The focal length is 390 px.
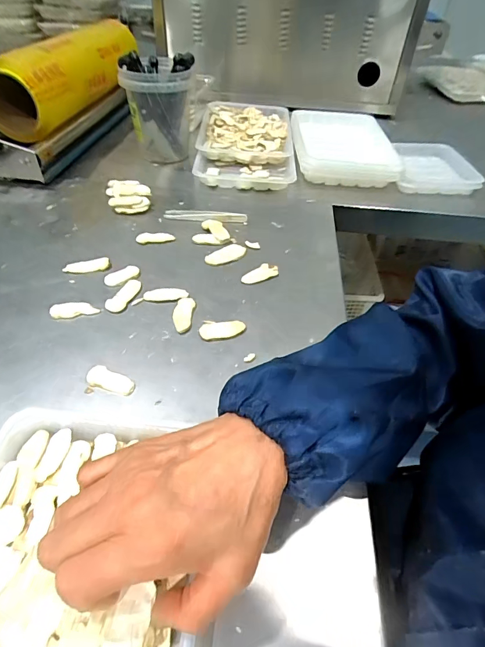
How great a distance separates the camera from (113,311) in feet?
1.316

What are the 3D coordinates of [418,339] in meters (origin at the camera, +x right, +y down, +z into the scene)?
(0.130, 0.012, 0.285)

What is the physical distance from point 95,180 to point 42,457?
46.3cm

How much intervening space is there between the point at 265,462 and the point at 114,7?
3.607 feet

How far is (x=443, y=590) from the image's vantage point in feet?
0.669

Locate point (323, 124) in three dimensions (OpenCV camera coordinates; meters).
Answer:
(0.150, -0.369, 0.716)

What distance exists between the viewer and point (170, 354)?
1.211 feet

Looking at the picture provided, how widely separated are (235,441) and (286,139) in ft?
1.920

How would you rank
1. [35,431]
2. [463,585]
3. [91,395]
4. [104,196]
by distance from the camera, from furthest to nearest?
[104,196] → [91,395] → [35,431] → [463,585]

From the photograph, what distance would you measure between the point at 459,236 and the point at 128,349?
1.771 ft

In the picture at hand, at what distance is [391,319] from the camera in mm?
300

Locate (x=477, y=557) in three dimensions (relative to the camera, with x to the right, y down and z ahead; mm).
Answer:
(116, 115, 190)

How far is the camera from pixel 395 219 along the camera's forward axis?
60.3 cm

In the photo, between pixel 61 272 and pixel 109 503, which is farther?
pixel 61 272

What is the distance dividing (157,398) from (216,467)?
0.453 feet

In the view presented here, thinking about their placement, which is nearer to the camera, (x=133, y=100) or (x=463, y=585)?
(x=463, y=585)

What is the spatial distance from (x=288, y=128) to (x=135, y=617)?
2.355 feet

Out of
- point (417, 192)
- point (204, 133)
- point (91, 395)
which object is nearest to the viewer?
point (91, 395)

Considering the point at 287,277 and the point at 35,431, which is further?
the point at 287,277

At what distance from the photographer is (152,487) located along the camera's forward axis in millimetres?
192

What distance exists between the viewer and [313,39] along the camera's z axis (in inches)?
30.83

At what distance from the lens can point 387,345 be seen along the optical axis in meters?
0.278

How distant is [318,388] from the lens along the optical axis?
22.0 cm
